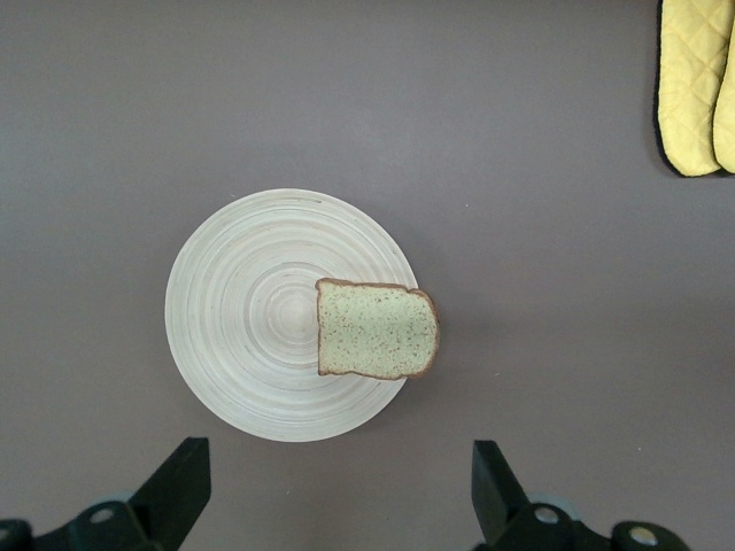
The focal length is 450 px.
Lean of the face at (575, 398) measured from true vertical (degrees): 90°
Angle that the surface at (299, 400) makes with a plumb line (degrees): 75°
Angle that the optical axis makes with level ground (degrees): 83°
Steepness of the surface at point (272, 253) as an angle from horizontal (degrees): 13°
